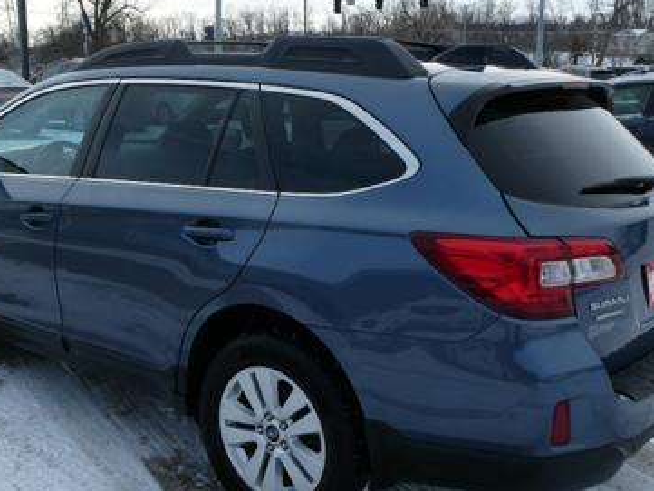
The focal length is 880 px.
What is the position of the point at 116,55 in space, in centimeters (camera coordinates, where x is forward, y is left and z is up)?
(412, 99, 90)

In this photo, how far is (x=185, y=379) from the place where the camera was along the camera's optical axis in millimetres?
3511

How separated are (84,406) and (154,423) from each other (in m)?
0.42

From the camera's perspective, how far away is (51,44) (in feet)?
245

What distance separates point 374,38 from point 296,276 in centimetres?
89

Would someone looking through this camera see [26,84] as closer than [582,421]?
No

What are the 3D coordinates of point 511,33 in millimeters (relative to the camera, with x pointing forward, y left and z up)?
(78393, -16090, 18553)

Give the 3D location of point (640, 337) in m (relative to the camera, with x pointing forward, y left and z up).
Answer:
(3.10, -1.06, -0.31)

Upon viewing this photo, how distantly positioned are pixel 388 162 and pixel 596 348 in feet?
2.90

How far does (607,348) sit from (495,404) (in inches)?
16.9

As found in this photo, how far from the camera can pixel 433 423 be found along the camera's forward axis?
2.83 meters

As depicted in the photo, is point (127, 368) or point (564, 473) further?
point (127, 368)

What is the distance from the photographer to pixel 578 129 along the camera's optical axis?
3.34m

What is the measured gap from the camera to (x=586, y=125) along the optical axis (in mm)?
3409

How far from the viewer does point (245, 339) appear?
323cm

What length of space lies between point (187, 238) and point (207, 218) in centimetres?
12

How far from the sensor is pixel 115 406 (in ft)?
14.4

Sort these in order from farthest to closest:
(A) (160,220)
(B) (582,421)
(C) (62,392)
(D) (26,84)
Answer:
(D) (26,84), (C) (62,392), (A) (160,220), (B) (582,421)

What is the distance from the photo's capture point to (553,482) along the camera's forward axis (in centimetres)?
276

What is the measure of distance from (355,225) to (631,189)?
1.05 meters

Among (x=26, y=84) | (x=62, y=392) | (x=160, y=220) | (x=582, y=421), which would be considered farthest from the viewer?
(x=26, y=84)

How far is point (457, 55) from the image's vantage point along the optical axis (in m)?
3.64

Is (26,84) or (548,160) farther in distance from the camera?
(26,84)
